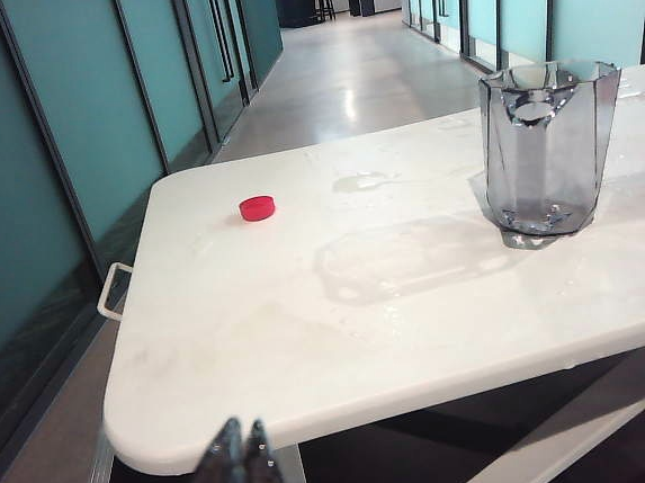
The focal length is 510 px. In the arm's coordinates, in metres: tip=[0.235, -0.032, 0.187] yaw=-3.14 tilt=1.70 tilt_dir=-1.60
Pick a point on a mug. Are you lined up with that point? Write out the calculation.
Mug: at (542, 166)
Going straight down, the gripper lands: below the image
Error right in the image ≈ 0.155 m
Error up in the image ≈ 0.235 m
Image right, in the arm's axes = (cos(yaw), sin(yaw)) = (cos(-3.14), sin(-3.14)) = (-1.000, -0.002)
Image up, in the arm's axes = (-sin(yaw), cos(yaw)) = (0.002, -1.000)
Move = error right · image right + error up · image up = 0.155 · (-1.000, -0.002) + 0.235 · (0.002, -1.000) = (-0.155, -0.235) m
Goal = tip + move = (0.235, -0.032) + (-0.155, -0.235) = (0.080, -0.267) m
Length of the move = √((-0.155)² + (-0.235)²) = 0.282 m
Lined up (within 0.02 m)? 0.282 ≥ 0.02, so no
